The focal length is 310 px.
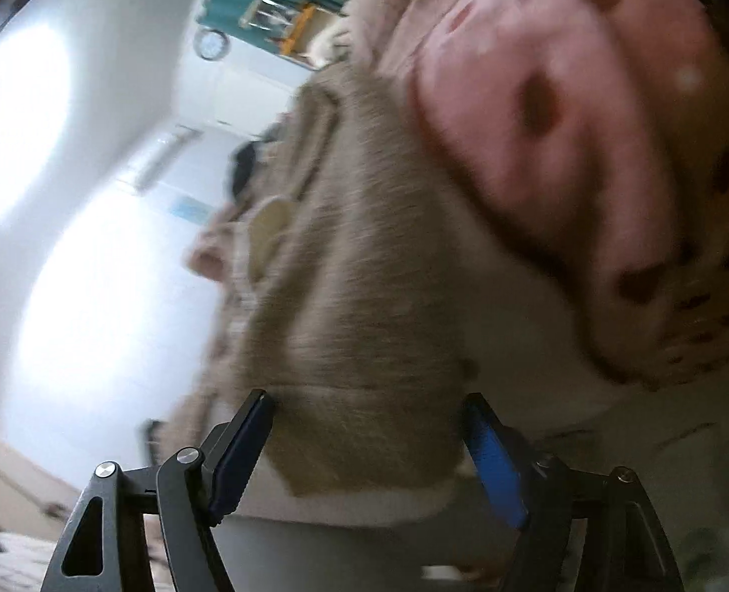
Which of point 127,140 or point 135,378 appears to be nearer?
point 135,378

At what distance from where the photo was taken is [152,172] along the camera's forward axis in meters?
2.547

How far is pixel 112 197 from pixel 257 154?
9.994 ft

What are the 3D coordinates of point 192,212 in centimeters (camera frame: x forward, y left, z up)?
(272.6, 174.8, 87.7)

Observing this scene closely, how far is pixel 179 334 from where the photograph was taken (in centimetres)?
228.3

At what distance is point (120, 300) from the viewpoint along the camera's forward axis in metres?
2.072

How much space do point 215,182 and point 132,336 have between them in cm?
188.0

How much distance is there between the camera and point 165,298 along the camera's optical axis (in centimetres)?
231.5

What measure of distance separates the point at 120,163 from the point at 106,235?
0.969 m

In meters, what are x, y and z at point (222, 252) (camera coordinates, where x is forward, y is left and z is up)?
(0.975, 0.484, 0.154)

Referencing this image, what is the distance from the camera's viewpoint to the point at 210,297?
99.92 inches

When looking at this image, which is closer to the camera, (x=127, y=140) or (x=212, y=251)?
(x=212, y=251)

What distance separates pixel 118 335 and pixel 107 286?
0.472 m

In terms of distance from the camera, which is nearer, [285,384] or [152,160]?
[285,384]

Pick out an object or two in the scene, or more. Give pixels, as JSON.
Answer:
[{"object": "round clock", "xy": [211, 43]}, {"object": "pink dotted garment", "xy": [594, 176]}]

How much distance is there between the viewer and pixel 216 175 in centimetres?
302.4

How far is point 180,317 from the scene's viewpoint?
7.658ft

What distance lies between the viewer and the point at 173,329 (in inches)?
89.13
